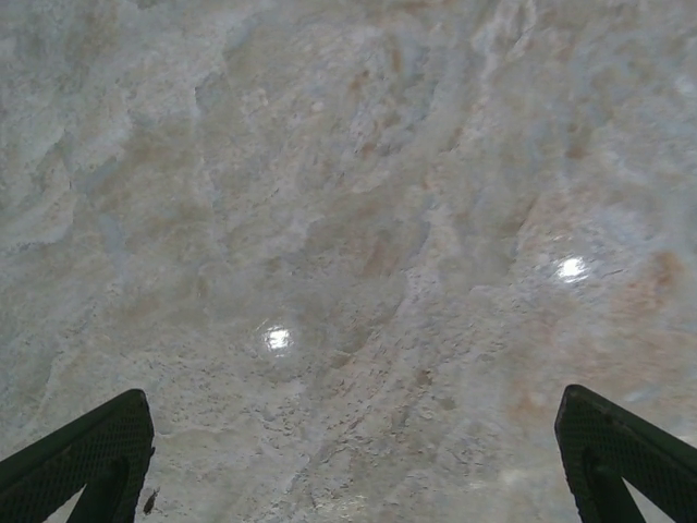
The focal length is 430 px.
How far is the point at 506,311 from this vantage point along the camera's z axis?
0.17 metres

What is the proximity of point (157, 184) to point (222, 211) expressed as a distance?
3.6cm

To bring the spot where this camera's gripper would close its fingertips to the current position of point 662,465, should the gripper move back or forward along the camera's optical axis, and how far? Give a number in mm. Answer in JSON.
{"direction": "back", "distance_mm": 32}

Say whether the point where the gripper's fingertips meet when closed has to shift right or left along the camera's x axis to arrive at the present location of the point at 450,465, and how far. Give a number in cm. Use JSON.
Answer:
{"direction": "right", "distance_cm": 3.8}

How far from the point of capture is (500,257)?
175 millimetres

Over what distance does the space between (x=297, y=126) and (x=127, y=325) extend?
117 millimetres

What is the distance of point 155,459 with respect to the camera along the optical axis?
0.582 ft

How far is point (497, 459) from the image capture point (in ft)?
0.53

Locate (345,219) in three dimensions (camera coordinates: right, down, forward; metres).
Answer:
(-0.001, -0.020, 0.185)

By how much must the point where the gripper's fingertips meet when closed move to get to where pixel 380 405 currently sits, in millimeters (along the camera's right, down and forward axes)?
(12, 23, 75)

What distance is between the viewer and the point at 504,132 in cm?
18.3

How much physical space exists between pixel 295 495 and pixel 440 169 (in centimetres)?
14.7

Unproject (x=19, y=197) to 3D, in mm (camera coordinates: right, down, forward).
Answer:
(-161, -33, 207)

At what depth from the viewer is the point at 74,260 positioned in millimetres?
197

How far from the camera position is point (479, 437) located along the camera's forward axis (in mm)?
164

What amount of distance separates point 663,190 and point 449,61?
105 mm

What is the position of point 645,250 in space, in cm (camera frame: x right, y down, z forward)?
(11.9, -0.6, 16.8)

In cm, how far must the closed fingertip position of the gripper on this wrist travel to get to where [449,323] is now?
8.7

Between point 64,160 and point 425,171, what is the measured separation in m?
0.17

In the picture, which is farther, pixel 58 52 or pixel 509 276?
pixel 58 52

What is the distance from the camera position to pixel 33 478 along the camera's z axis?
6.2 centimetres

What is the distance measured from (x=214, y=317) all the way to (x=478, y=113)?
0.14 meters

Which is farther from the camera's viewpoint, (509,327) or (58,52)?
(58,52)

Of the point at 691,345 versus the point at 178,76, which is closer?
the point at 691,345

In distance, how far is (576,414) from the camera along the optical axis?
87 millimetres
